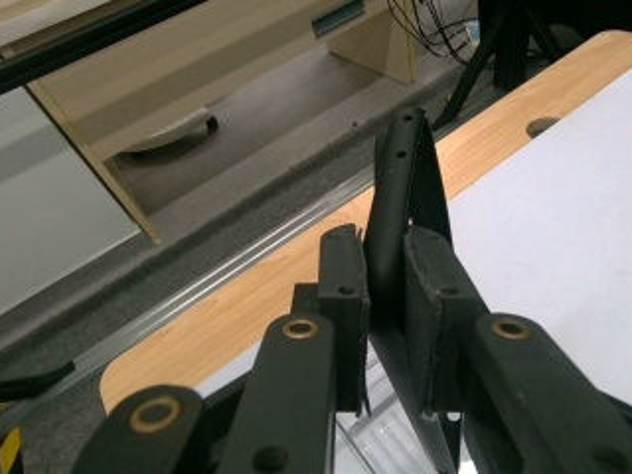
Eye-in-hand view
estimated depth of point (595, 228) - 364 mm
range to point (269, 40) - 1329 mm
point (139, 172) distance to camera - 1778 mm
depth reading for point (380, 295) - 95 mm
